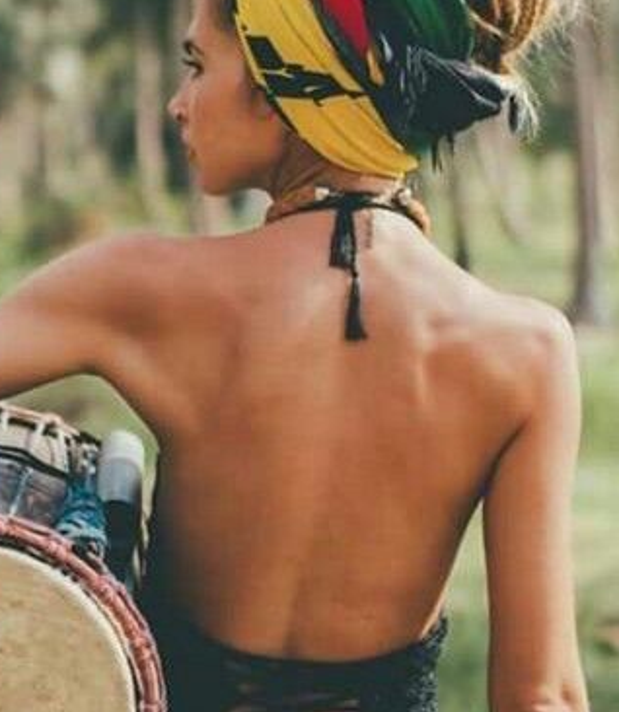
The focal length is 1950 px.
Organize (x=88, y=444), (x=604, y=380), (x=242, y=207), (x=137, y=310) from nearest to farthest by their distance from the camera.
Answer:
(x=137, y=310), (x=88, y=444), (x=604, y=380), (x=242, y=207)

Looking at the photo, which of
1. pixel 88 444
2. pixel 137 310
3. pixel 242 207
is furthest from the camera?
pixel 242 207

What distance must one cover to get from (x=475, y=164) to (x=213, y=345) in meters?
38.4

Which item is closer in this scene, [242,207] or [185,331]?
[185,331]

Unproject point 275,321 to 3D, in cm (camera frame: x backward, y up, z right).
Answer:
(-185, 3, -3)

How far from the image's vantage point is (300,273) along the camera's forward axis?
1871 mm

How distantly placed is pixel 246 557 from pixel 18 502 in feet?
0.80

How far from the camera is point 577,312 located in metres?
17.5

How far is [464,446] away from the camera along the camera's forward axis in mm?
1888

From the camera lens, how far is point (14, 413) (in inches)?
84.6

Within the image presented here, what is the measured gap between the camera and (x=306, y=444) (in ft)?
6.08

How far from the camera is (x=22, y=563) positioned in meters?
1.85

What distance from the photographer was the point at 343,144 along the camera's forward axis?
6.28 ft

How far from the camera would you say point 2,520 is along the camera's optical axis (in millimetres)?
1868

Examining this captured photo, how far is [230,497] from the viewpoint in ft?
6.17

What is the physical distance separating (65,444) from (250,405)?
1.20 feet

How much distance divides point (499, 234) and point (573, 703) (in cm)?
3414

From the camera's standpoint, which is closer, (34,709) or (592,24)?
(34,709)

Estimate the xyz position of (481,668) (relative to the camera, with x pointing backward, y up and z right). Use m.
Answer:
(-6.94, -1.12, 0.62)

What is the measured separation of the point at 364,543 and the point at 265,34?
501 mm

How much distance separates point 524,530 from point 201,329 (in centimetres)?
38

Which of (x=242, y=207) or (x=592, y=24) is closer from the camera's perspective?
(x=592, y=24)

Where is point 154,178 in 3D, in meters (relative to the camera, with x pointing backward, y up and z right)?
(-37.18, 3.37, -2.94)
